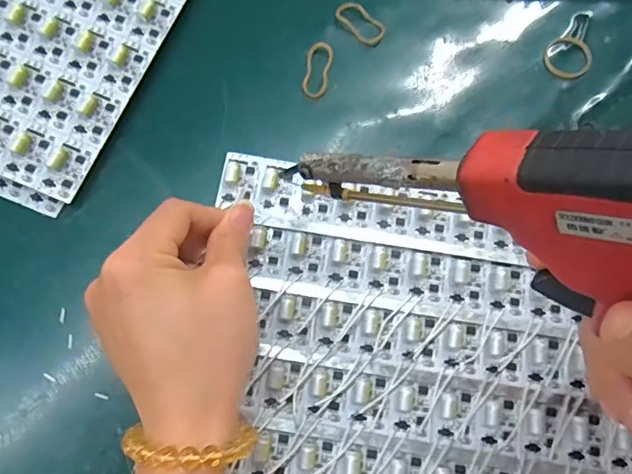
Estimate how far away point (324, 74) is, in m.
0.306
